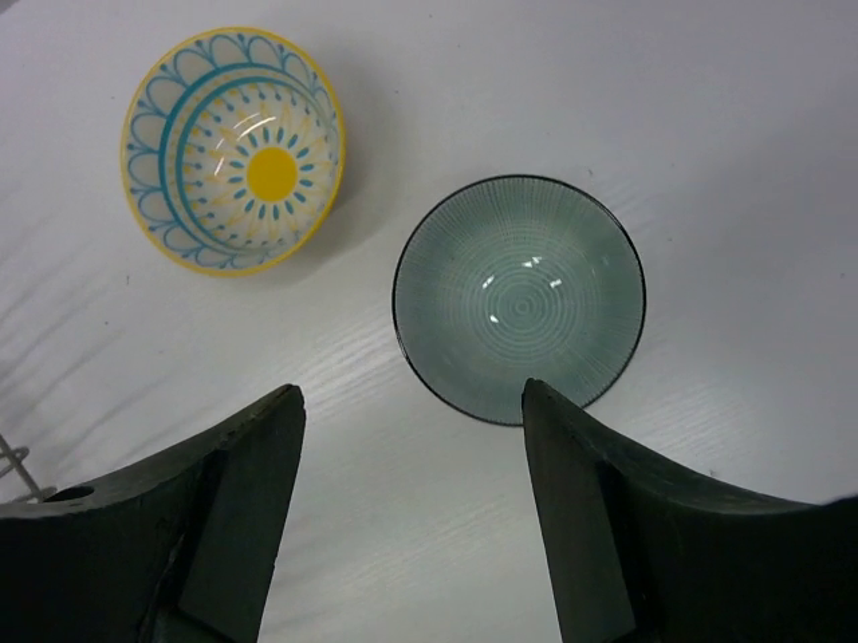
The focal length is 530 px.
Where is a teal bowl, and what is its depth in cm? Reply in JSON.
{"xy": [519, 284], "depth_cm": 27.2}
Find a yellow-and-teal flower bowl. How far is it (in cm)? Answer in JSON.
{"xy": [233, 134], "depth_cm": 30.0}
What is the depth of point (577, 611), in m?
0.095
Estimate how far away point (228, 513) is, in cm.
9.3
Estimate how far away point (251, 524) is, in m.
0.104
